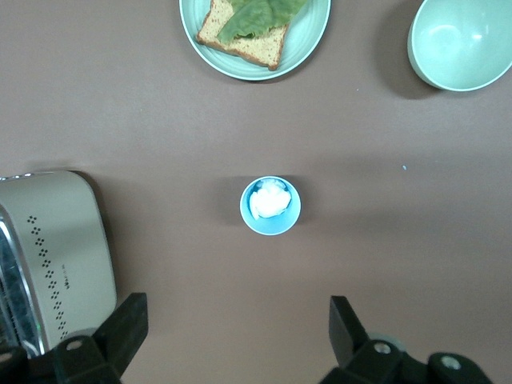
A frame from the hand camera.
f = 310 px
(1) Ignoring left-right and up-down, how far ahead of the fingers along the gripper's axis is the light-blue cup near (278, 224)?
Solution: 0.268 m
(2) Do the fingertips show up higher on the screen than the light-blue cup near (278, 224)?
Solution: no
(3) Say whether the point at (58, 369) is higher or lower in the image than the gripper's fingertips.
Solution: lower
